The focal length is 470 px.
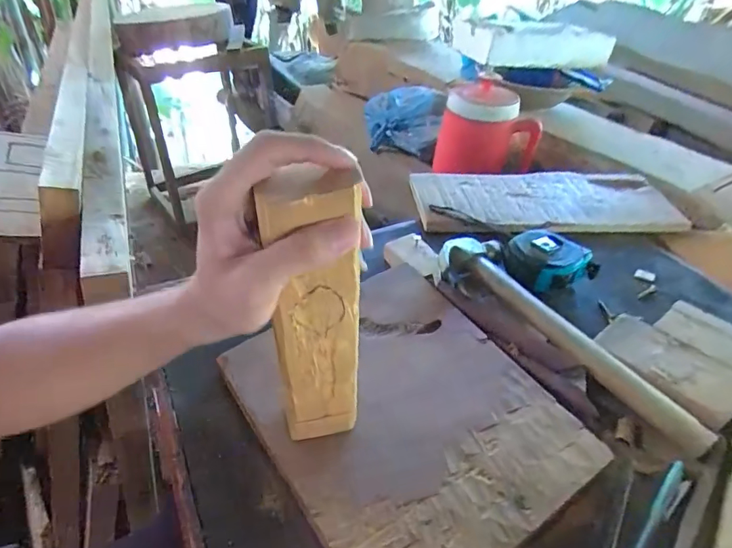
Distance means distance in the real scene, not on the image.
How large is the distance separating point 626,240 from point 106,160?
2.101 ft

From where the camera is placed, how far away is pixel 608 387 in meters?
0.429

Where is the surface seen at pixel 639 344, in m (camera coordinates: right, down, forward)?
(0.255, 0.066, 0.465)

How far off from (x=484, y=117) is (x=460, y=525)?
0.846 m

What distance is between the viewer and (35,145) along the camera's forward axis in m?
0.708

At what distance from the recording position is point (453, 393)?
403 millimetres

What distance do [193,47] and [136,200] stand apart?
0.736 meters

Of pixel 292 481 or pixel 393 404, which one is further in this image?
pixel 393 404

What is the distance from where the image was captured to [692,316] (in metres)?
0.498

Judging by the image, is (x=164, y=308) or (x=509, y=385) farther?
(x=509, y=385)

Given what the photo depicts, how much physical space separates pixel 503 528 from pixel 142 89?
1768 millimetres

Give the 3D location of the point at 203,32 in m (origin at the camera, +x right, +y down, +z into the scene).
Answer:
(-0.563, -0.838, 1.589)

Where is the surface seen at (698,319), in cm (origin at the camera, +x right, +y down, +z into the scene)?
(32.7, 4.5, 49.6)

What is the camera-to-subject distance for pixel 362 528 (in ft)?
1.049

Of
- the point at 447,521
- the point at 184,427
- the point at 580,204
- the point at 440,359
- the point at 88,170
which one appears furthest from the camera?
the point at 580,204

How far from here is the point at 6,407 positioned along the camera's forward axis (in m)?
0.297

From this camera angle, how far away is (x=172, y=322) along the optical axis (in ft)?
0.900

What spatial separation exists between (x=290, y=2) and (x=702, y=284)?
1753mm

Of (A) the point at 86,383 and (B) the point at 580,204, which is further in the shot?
(B) the point at 580,204

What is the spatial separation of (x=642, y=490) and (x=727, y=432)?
0.296 feet

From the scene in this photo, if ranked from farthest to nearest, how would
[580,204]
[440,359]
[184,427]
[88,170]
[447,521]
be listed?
[580,204]
[88,170]
[440,359]
[184,427]
[447,521]

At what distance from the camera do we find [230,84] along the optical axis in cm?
178.8

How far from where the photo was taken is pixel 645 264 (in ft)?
1.985
